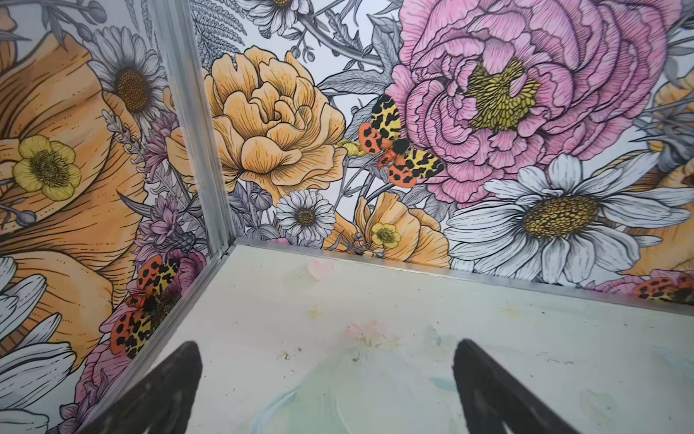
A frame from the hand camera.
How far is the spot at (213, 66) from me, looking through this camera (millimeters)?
About 418 mm from the camera.
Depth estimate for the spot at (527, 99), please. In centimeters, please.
It's roughly 38.6 cm from the lens.
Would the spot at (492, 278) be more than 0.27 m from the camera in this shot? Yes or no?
yes
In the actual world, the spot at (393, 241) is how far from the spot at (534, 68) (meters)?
That's roughly 0.338 m.
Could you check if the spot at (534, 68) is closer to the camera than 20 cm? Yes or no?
no
